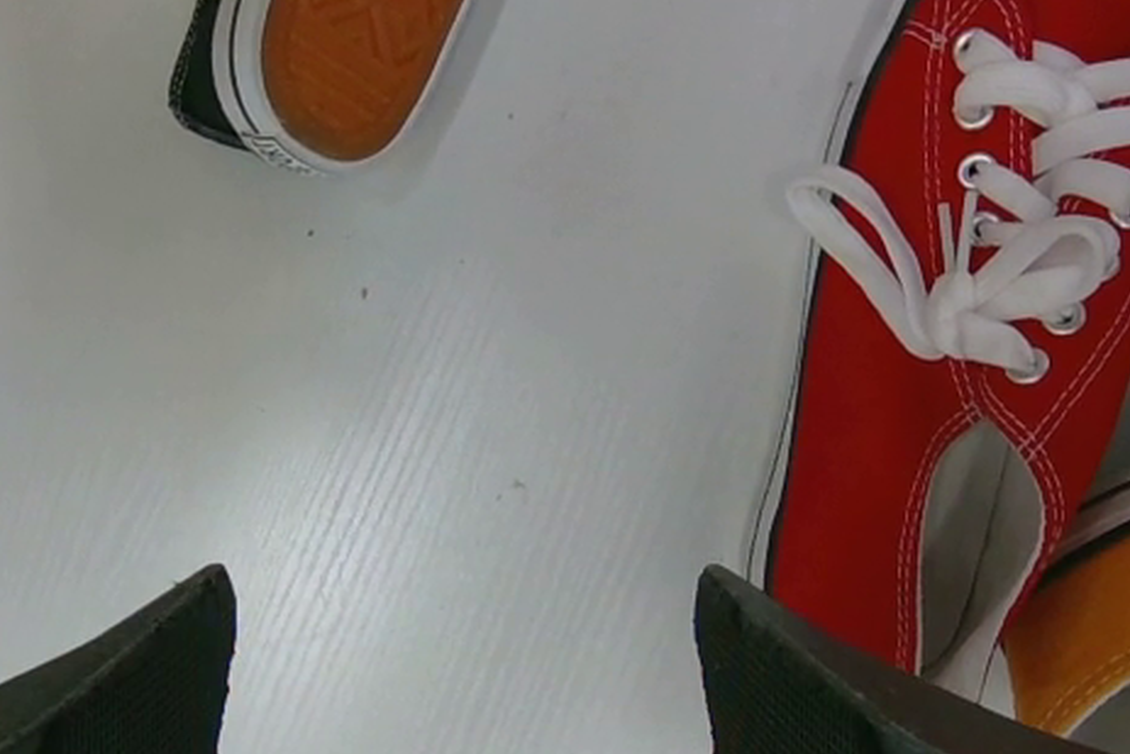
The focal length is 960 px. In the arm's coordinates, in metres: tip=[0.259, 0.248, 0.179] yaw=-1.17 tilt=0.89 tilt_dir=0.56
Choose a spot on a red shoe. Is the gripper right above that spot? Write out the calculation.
Red shoe: pixel (940, 428)
Going straight down, the gripper lands at: (565, 520)
Gap right in the image: about 0.105 m
Gap up in the image: about 0.027 m
Image right, in the arm's axes = (cos(yaw), sin(yaw)) = (cos(-1.17), sin(-1.17)) = (0.390, -0.921)
Image up, in the arm's axes = (-sin(yaw), cos(yaw)) = (0.921, 0.390)
Move = gap right * image right + gap up * image up = 0.105 * (0.390, -0.921) + 0.027 * (0.921, 0.390) = (0.066, -0.086) m
Goal = tip + move = (0.259, 0.248) + (0.066, -0.086) = (0.325, 0.162) m
Length of the move = sqrt(0.066^2 + (-0.086)^2) = 0.108 m
Lined up (within 0.02 m)? 0.108 >= 0.02, so no
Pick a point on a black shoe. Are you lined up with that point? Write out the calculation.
Black shoe: pixel (342, 1)
Going straight down, the gripper lands at: (565, 520)
Gap right in the image: about -0.056 m
Gap up in the image: about 0.151 m
Image right, in the arm's axes = (cos(yaw), sin(yaw)) = (cos(-1.17), sin(-1.17)) = (0.390, -0.921)
Image up, in the arm's axes = (-sin(yaw), cos(yaw)) = (0.921, 0.390)
Move = gap right * image right + gap up * image up = -0.056 * (0.390, -0.921) + 0.151 * (0.921, 0.390) = (0.117, 0.110) m
Goal = tip + move = (0.259, 0.248) + (0.117, 0.110) = (0.376, 0.358) m
Length of the move = sqrt(0.117^2 + 0.110^2) = 0.161 m
Lined up (within 0.02 m)? 0.161 >= 0.02, so no
